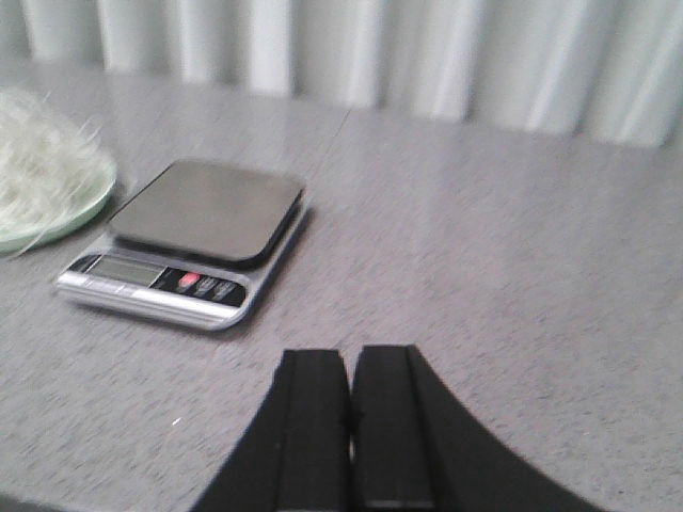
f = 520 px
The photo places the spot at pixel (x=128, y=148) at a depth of sixty-two centimetres.
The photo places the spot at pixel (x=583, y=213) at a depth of fifty-seven centimetres.
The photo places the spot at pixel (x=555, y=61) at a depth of seventy-one centimetres.
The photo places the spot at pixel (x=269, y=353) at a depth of thirty-seven centimetres.
